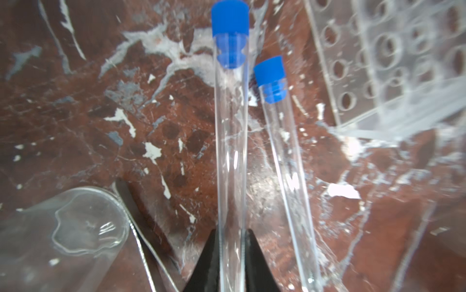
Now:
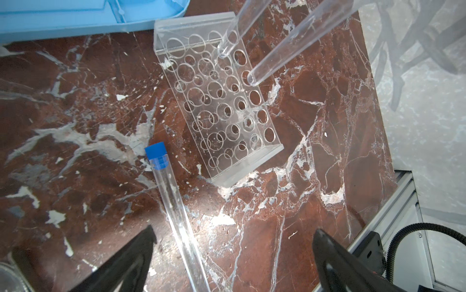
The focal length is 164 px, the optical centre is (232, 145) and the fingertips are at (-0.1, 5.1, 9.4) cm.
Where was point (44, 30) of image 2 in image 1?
out of view
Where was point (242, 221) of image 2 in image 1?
[370, 197]
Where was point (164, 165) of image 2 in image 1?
[280, 97]
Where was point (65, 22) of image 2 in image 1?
out of view
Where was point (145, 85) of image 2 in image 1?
out of view
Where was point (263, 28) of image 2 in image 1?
out of view
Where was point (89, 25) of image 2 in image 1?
out of view
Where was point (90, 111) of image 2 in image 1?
[183, 6]
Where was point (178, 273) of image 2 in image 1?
[279, 243]
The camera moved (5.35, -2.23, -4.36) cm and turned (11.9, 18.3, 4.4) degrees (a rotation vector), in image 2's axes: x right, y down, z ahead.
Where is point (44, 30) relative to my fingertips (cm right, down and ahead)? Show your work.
Same point in image 1: out of view, so can't triangulate
Depth by eye ≈ 11.2 cm
Right of the camera ≈ -12.9 cm
Down from the camera ≈ -7.3 cm
From the fingertips = (right, down, depth) - fingertips = (-12.9, -7.3, 11.2) - (-0.1, 5.1, 9.4) = (-12.8, -12.4, 1.8) cm
Between the fingers? no
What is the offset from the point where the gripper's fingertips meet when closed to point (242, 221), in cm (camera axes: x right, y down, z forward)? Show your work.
Same point in image 1: (370, 197)
Lens distortion: small
With the camera's turn undone = (370, 197) rotated by (-11.9, -18.3, -4.4) degrees = (308, 215)
Parallax in x = 308 - 242 = 66 px
Pixels from centre = 308 - 232 = 76 px
Depth = (focal length × move right - pixels from centre × move ahead) / parallax = (164 × 5.35 - 76 × (-4.36)) / 66 = (877.4 - (-331.36)) / 66 = 1208.76 / 66 = 18.3 cm
Right of the camera ≈ 1.2 cm
Down from the camera ≈ 7.9 cm
From the fingertips = (right, down, depth) - fingertips = (1.2, 7.9, 18.3) - (-0.1, 5.1, 9.4) = (1.3, 2.8, 8.9) cm
Between the fingers? no
